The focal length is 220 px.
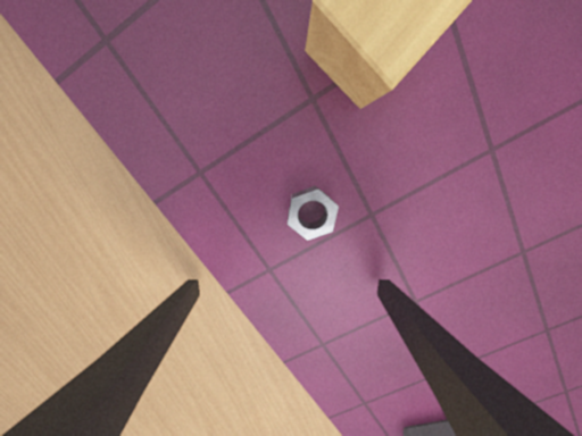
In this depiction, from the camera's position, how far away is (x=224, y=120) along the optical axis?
0.088 metres

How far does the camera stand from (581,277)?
111mm

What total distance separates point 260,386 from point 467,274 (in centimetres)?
13.4

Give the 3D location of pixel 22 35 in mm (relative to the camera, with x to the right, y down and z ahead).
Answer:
(-99, -67, 79)

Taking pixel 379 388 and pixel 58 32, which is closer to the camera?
pixel 58 32

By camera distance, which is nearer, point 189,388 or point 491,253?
point 491,253

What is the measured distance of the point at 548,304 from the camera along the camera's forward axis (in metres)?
0.116

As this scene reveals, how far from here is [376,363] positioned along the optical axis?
0.127 metres

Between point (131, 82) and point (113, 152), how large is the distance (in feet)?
0.096

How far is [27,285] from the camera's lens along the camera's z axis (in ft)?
0.365

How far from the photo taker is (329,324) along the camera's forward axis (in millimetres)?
119

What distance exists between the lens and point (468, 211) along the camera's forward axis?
0.328 feet

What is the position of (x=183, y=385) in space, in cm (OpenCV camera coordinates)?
(-6.6, 10.3, 13.3)

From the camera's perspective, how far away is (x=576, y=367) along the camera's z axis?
12.9 cm

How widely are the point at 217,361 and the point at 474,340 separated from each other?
14.8 centimetres

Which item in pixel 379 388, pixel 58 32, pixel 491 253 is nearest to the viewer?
pixel 58 32

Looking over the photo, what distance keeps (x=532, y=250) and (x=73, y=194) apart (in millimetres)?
218
